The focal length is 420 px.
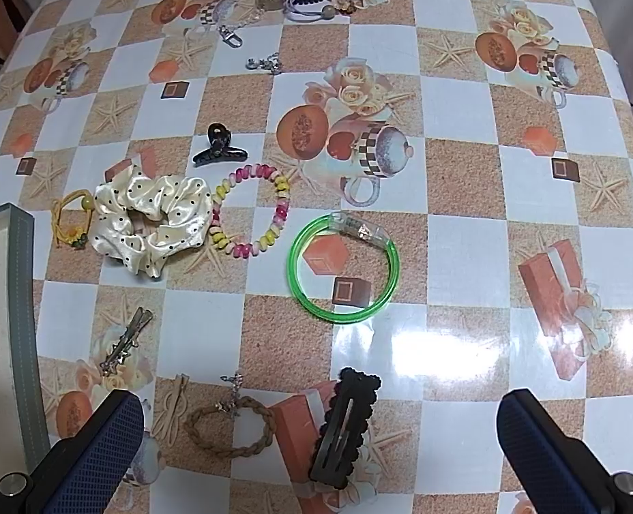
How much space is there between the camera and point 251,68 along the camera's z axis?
0.355 m

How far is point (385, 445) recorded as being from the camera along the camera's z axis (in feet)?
0.854

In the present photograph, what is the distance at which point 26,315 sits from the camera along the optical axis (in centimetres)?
30.5

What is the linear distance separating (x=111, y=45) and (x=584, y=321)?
533mm

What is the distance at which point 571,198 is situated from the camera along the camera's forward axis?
0.293 metres

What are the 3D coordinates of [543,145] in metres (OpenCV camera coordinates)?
(0.191, -0.096, 0.308)

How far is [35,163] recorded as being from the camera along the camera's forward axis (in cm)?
35.4

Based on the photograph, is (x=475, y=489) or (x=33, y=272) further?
(x=33, y=272)

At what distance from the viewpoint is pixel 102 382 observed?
289 mm

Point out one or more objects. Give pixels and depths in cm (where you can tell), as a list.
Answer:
- braided bracelet [228,427]
- black clip [344,427]: 26.0 cm

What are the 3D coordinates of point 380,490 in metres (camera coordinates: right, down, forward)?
(0.044, 0.158, 0.251)

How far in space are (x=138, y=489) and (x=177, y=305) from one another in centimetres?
14.7

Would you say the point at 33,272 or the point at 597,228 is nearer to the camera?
the point at 597,228

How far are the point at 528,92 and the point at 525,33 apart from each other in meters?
0.083

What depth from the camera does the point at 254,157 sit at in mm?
328

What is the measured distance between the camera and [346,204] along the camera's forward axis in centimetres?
31.0

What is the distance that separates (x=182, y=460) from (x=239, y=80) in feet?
1.051

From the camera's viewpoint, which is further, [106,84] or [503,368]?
[106,84]
